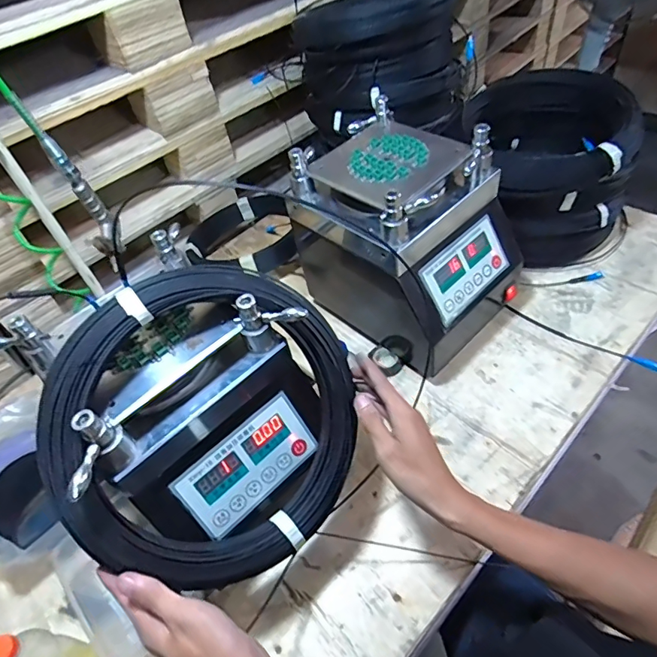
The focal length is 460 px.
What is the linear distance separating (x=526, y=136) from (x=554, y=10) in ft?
3.50

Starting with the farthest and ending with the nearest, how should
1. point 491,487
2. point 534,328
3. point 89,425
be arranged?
point 534,328 > point 491,487 > point 89,425

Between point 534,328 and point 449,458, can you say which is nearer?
point 449,458

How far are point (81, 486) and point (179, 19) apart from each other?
0.83 m

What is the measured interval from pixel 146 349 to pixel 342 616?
0.37 metres

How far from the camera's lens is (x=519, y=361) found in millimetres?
717

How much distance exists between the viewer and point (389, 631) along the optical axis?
0.52m

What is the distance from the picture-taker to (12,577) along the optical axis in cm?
60.9

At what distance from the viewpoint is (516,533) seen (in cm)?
40.9

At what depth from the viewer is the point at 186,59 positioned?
883mm

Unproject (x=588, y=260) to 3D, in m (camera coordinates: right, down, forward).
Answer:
(0.473, -0.124, 0.845)

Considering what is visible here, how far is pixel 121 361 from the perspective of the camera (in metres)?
0.46

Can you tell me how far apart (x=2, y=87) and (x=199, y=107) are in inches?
18.15

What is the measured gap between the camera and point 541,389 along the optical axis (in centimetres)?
68.7

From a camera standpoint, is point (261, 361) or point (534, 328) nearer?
point (261, 361)

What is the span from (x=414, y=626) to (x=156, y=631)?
294 millimetres

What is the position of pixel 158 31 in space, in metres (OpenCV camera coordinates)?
(-0.303, -0.530, 0.829)

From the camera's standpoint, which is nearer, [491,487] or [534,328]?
[491,487]

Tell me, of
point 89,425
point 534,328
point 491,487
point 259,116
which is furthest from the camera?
point 259,116

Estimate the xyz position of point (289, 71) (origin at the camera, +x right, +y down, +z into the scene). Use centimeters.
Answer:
(-8.9, -59.1, 106.4)

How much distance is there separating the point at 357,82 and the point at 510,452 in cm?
70.2

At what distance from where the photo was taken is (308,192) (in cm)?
67.1

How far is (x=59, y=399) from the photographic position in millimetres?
398
